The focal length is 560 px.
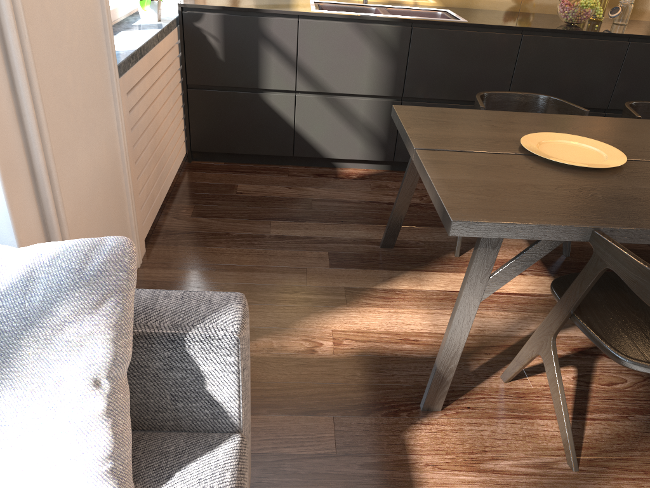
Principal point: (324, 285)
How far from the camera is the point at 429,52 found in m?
3.18

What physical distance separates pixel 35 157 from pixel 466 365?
1.50 meters

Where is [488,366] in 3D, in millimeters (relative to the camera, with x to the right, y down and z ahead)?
(590, 291, 2025)

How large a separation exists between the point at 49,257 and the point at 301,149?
2679 millimetres

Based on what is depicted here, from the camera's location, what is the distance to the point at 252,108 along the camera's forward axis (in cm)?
331

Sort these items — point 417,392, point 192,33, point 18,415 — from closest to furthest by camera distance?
point 18,415, point 417,392, point 192,33

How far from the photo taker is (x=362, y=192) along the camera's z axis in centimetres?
326

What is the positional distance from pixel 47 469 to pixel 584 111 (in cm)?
255

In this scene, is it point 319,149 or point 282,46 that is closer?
point 282,46

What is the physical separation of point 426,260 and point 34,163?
1.75m

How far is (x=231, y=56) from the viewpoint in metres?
3.15

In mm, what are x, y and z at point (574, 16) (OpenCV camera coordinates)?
(1444, -1560, 3254)

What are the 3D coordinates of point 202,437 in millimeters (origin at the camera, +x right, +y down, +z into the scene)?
(-249, 308, 1143)

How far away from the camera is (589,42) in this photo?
319 centimetres

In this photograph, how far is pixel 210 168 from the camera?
3414 mm

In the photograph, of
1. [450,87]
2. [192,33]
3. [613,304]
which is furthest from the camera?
[450,87]

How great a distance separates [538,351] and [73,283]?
4.56ft

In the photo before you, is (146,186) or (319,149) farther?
(319,149)

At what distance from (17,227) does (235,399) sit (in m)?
0.70

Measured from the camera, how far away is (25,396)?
0.88 meters

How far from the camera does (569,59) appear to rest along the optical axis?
10.6 feet

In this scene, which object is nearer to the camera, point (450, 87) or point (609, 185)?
point (609, 185)

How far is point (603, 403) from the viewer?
6.24ft
